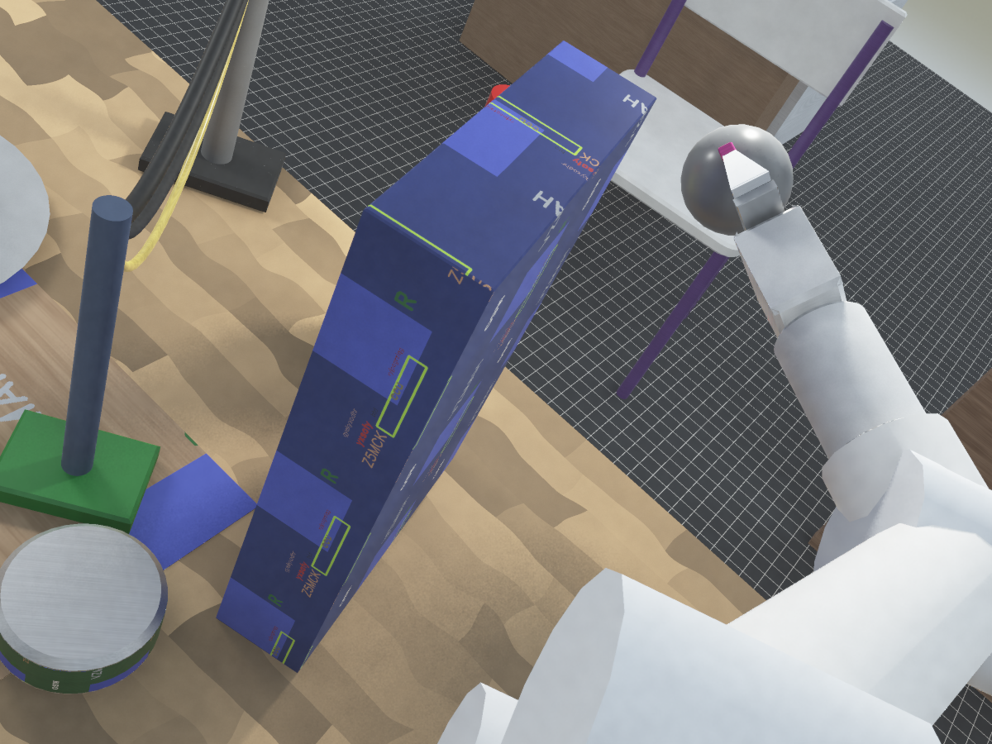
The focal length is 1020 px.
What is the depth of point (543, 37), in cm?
281.2
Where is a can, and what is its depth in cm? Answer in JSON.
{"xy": [79, 608], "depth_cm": 51.6}
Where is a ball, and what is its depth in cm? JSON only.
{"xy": [713, 179], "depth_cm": 59.4}
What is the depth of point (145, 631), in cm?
52.1
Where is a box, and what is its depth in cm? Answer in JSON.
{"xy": [423, 338], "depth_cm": 39.1}
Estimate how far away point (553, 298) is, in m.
2.358
